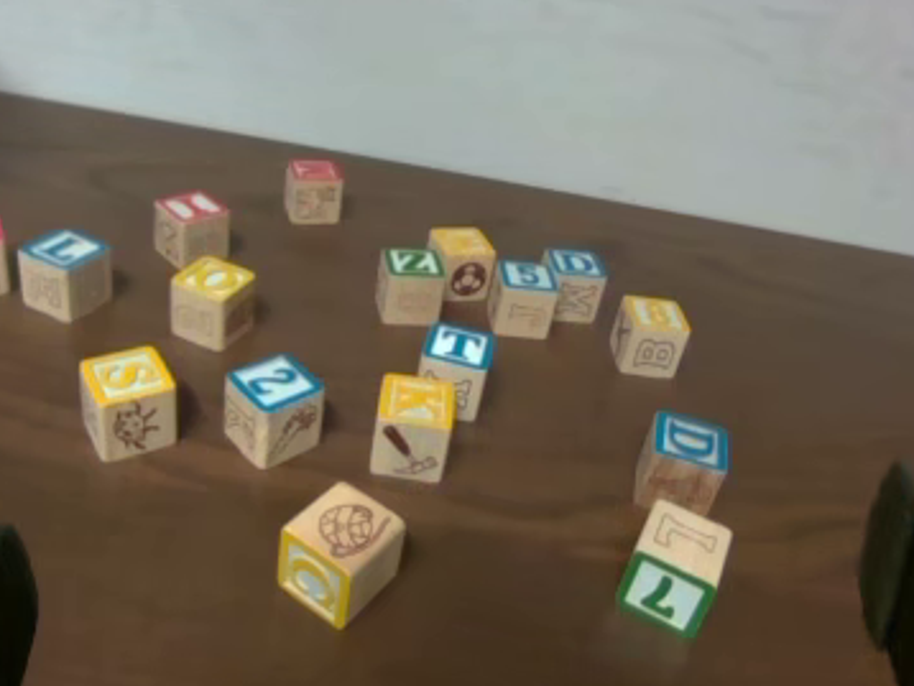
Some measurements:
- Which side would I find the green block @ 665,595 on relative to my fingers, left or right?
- Right
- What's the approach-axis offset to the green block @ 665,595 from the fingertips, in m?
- 0.15 m
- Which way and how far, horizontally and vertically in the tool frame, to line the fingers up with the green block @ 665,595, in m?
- 0.08 m to the right; 0.15 m down
